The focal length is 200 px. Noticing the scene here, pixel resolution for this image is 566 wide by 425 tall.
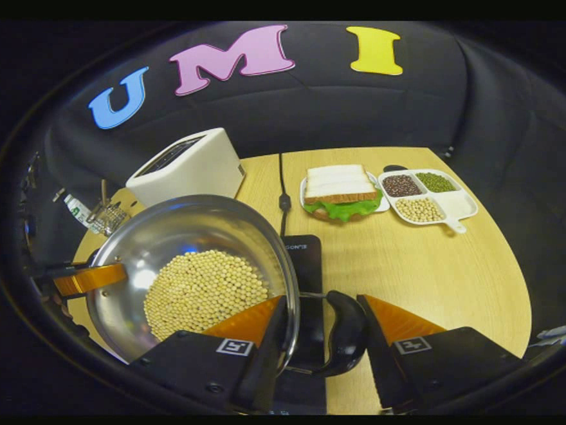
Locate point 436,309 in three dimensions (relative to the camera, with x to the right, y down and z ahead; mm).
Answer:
(158, 114, 130)

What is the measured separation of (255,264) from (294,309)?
0.091 meters

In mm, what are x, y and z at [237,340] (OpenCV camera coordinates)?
(-25, 63, 67)

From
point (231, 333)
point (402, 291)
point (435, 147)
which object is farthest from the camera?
point (435, 147)

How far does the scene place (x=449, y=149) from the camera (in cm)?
48.9

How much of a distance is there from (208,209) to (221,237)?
4.0cm

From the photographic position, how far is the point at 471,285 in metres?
0.130

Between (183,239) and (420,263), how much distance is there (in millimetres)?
294

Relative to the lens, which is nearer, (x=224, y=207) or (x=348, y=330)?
(x=348, y=330)

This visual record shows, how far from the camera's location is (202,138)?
0.960 feet

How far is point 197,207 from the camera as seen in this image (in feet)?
0.666

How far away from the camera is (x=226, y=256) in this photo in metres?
0.212

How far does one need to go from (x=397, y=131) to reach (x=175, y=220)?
640mm

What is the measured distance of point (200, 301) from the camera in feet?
0.572

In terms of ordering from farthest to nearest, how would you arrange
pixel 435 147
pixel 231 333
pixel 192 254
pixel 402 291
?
pixel 435 147
pixel 192 254
pixel 402 291
pixel 231 333

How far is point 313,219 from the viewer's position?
0.264 m

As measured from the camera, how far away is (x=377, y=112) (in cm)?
45.5

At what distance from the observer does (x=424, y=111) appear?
403mm

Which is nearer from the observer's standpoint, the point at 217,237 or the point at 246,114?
the point at 217,237

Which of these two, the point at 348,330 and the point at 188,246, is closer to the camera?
the point at 348,330

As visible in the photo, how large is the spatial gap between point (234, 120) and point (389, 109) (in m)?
0.467

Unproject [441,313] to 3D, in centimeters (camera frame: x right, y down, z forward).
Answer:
(16.3, 12.0, 12.3)

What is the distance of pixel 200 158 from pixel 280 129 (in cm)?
37.1
